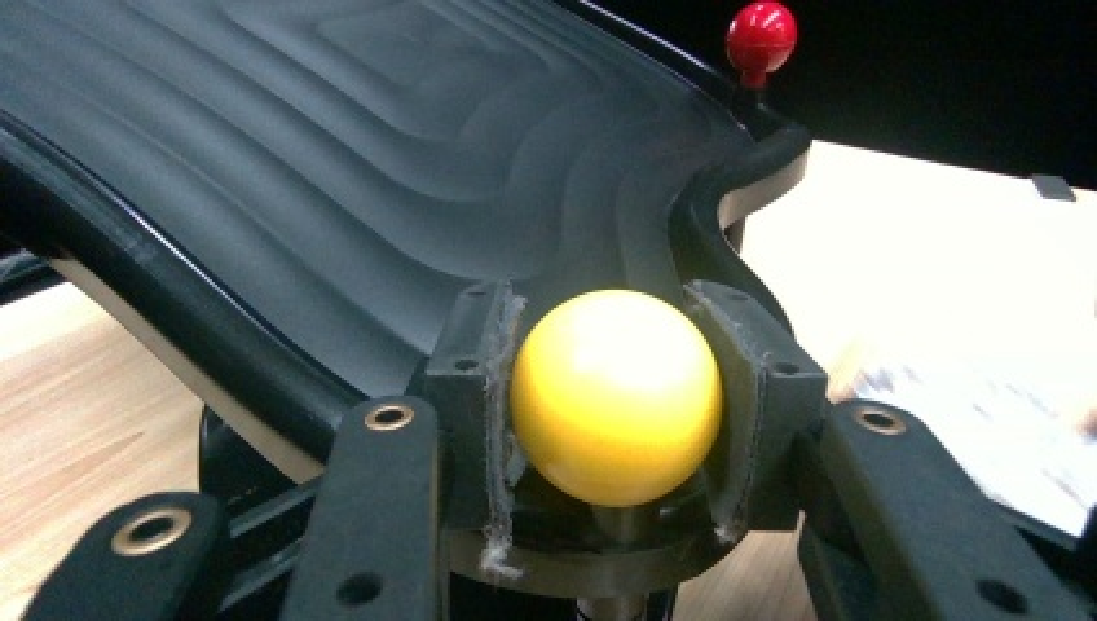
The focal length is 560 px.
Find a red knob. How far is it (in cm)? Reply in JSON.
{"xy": [759, 42], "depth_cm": 32.5}
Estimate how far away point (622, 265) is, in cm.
19.5
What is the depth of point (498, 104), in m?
0.243
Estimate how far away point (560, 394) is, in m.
0.081
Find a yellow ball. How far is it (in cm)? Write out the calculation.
Location: (614, 389)
Endpoints: (615, 291), (615, 505)
Size in the image = 505 - 291 = 214 px
Actual size ~ 3.3 cm
Depth = focal length * actual size / size in the image = 560 * 3.3 / 214 = 8.6 cm
